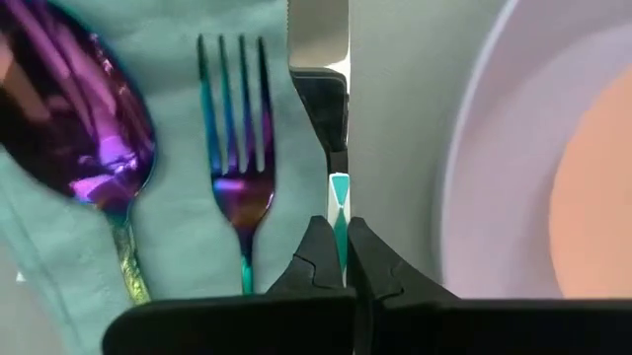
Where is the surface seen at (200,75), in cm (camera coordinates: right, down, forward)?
(-4.4, -3.9, 11.8)

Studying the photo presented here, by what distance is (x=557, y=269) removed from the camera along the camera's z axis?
6.02 inches

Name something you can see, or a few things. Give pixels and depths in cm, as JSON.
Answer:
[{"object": "knife", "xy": [320, 59], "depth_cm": 9.9}, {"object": "teal napkin", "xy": [178, 59], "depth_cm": 11.5}, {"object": "iridescent spoon", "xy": [80, 128], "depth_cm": 11.1}]

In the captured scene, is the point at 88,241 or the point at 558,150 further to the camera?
the point at 558,150

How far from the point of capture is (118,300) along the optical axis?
124 mm

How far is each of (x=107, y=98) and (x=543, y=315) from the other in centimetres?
13.2

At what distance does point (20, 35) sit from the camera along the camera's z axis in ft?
0.337

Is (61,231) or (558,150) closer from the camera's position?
(61,231)

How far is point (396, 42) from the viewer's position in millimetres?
134

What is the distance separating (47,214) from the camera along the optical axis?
0.115 metres

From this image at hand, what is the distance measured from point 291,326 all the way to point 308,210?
100mm

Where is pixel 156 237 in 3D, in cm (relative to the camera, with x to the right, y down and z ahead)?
(-6.4, 2.3, 12.5)

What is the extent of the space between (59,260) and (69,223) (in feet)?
0.050

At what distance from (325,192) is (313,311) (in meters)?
0.101

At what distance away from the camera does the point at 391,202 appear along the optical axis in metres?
0.139

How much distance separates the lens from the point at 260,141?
12.7cm

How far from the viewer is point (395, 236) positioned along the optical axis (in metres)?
0.140

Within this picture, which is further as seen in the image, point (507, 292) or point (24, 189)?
point (507, 292)
